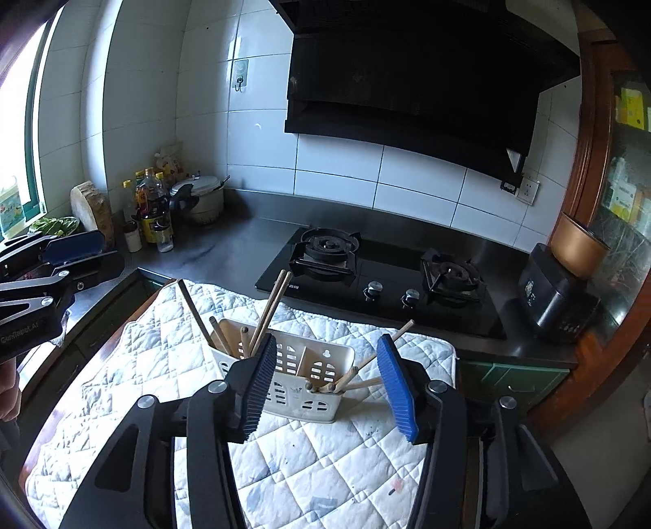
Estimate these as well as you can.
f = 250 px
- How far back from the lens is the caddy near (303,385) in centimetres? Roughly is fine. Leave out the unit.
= 30
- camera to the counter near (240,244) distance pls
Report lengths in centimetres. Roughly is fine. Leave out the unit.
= 87
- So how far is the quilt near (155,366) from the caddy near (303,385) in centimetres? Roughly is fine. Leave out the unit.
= 33
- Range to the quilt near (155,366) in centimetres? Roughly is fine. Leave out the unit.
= 40
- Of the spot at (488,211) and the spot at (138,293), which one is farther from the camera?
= spot at (488,211)
